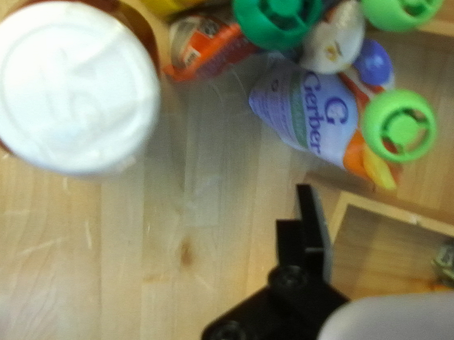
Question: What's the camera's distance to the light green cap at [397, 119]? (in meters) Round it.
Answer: Approximately 0.18 m.

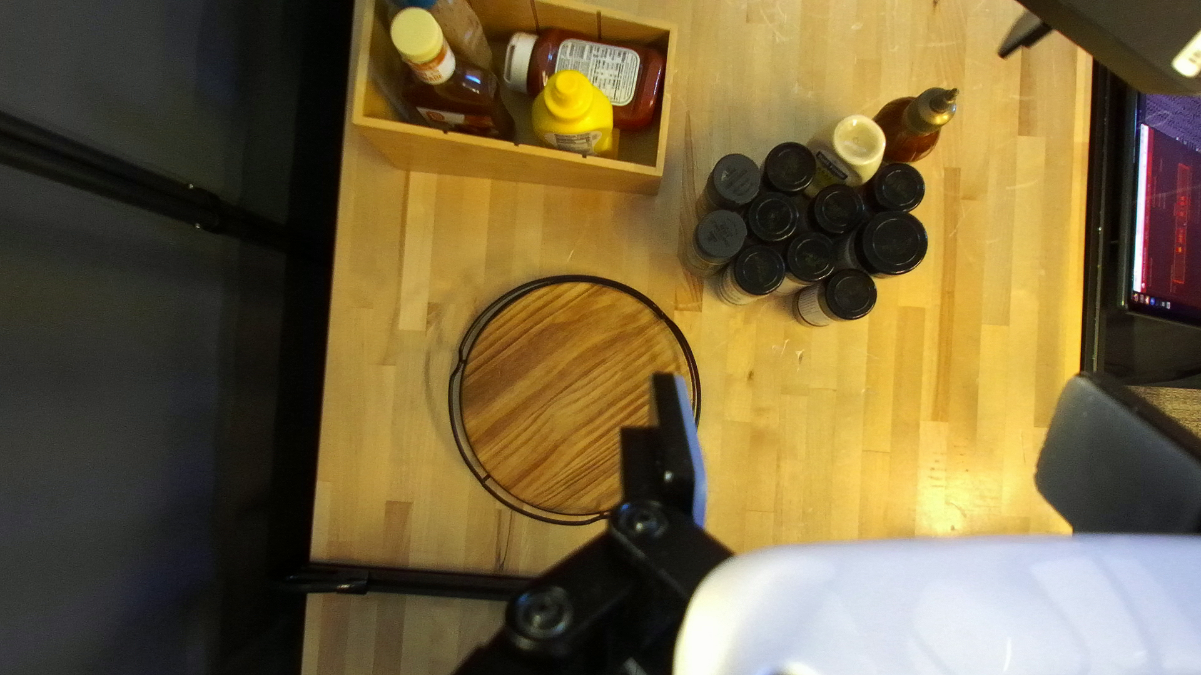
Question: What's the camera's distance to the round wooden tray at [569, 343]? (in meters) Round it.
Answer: Approximately 0.65 m.

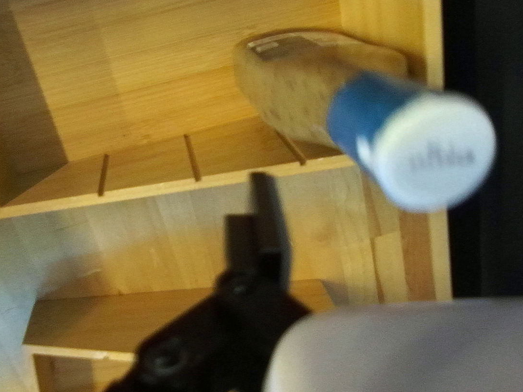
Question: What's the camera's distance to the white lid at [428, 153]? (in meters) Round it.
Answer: Approximately 0.17 m.

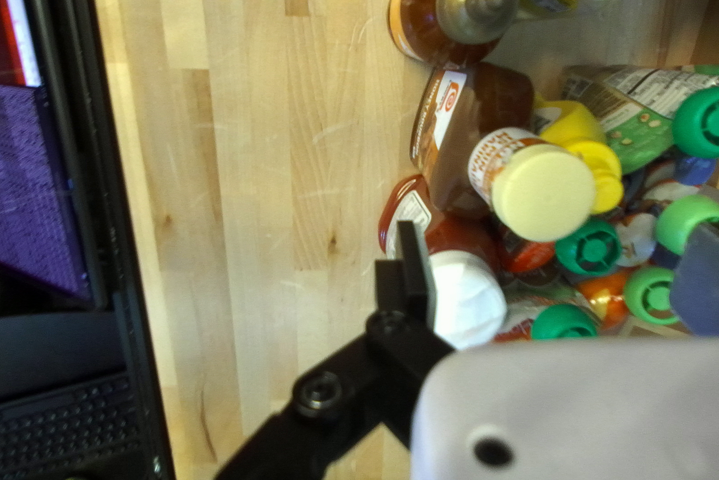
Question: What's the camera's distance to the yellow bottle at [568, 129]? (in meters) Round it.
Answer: Approximately 0.25 m.

